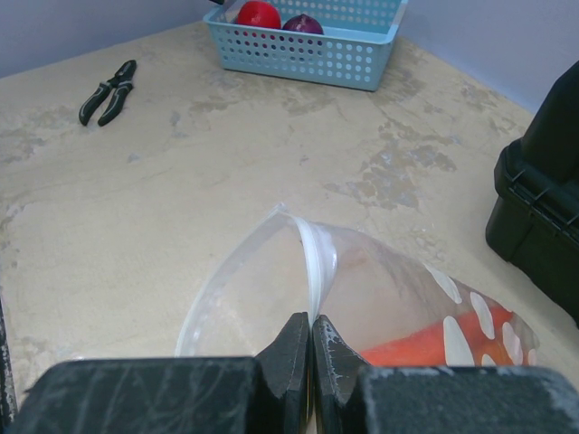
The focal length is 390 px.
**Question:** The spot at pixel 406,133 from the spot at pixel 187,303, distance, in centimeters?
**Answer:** 36.4 cm.

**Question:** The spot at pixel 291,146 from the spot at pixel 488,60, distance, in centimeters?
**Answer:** 35.7 cm.

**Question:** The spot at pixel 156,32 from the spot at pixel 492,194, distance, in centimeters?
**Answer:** 69.5 cm.

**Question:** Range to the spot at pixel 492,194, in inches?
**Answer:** 18.1 in.

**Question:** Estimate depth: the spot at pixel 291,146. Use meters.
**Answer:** 0.542 m.

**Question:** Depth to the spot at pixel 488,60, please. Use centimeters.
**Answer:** 60.5 cm.

